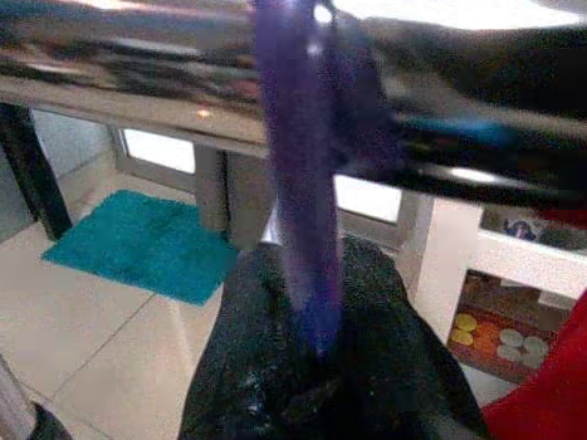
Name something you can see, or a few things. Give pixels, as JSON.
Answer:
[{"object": "purple plastic hanger", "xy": [296, 180]}]

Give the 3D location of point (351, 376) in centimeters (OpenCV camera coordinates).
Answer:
(0.7, 1.9, 6.1)

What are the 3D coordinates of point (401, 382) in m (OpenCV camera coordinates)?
(0.013, 0.019, 0.059)

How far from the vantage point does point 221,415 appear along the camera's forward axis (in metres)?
0.06

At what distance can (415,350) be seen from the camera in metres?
0.06

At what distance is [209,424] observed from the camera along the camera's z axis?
0.06 m

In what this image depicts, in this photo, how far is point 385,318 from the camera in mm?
66

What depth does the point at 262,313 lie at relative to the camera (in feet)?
0.22

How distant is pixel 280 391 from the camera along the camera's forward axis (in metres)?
0.06

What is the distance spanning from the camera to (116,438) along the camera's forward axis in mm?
924

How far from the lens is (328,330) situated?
0.07 metres
